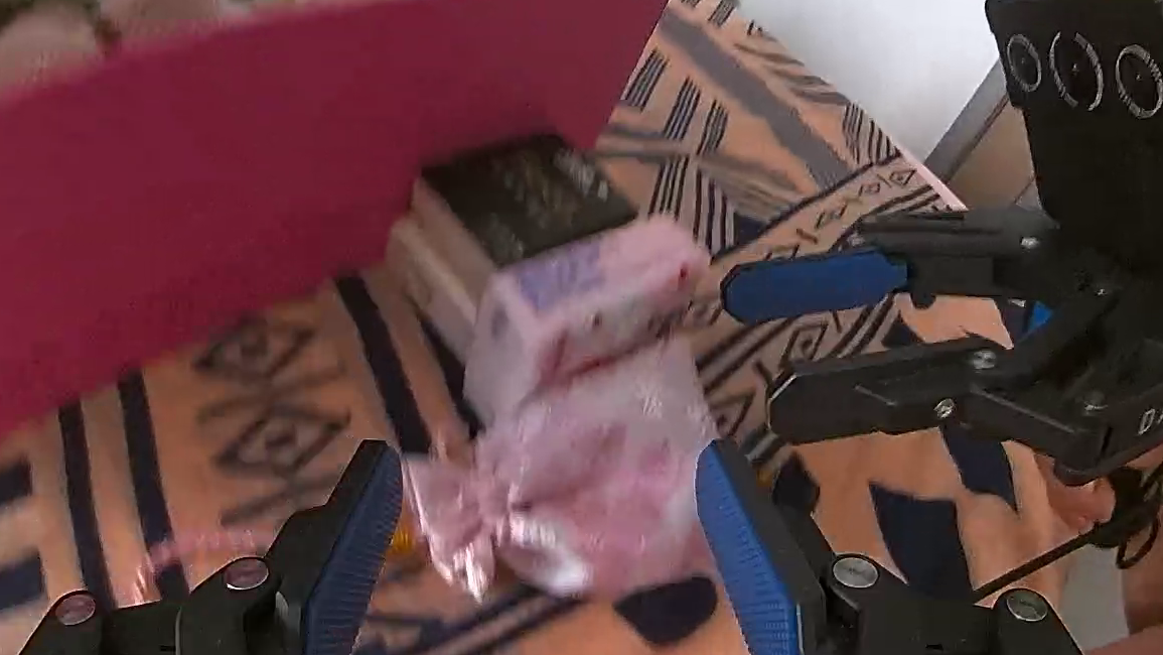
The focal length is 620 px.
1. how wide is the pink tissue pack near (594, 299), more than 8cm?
No
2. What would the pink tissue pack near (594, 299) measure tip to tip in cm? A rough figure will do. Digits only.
8
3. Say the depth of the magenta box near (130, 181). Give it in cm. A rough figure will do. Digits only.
11
